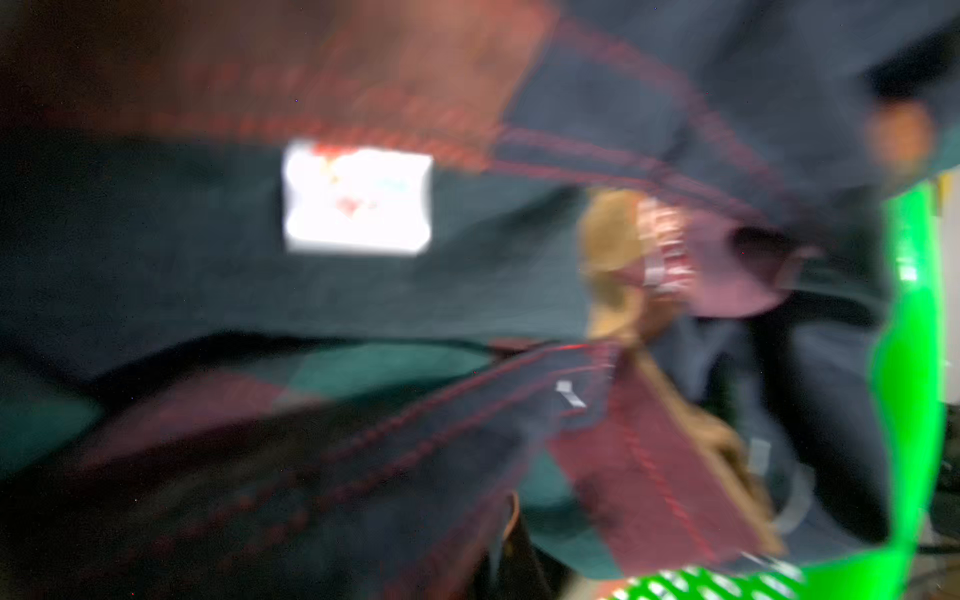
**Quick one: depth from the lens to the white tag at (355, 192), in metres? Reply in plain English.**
In camera coordinates, the white tag at (355, 192) has a depth of 0.054 m.

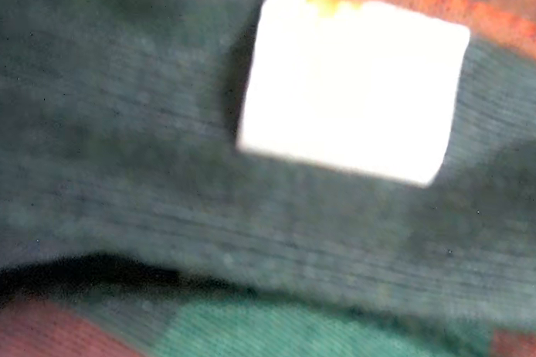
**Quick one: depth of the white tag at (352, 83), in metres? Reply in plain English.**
In camera coordinates, the white tag at (352, 83) has a depth of 0.059 m.

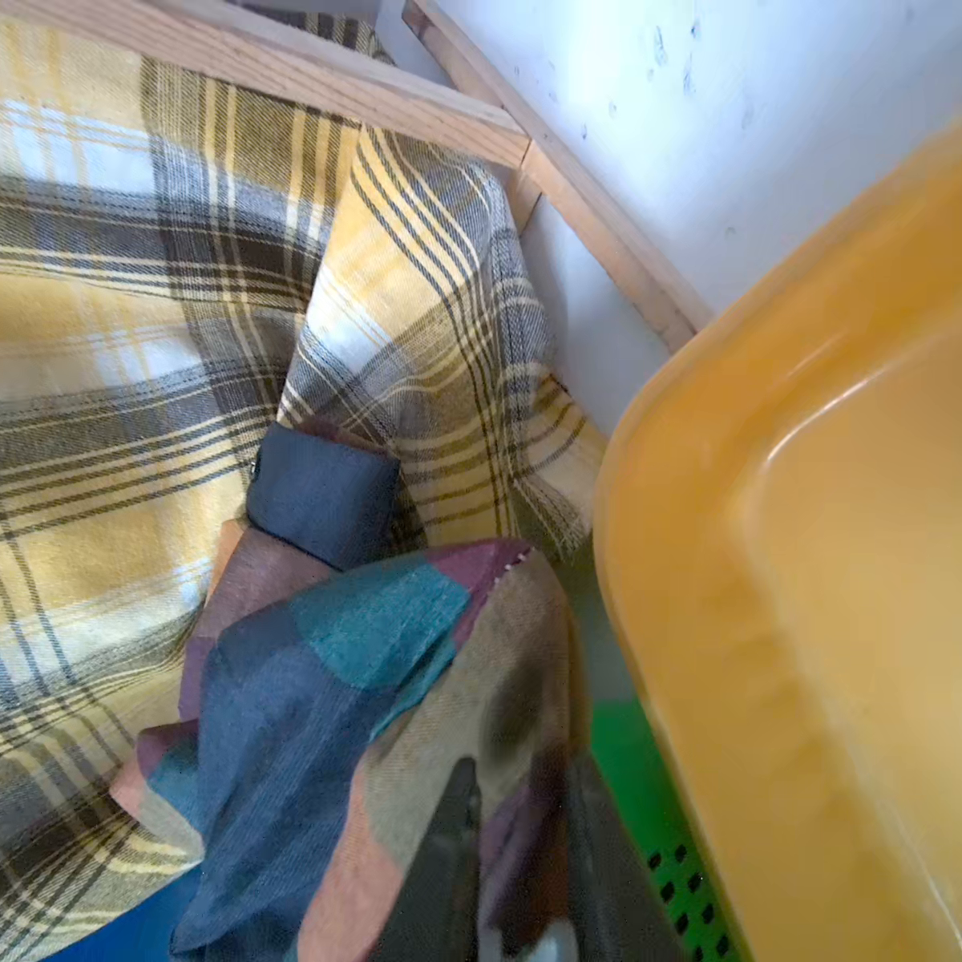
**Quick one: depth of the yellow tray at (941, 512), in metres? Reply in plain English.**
In camera coordinates, the yellow tray at (941, 512) has a depth of 0.145 m.

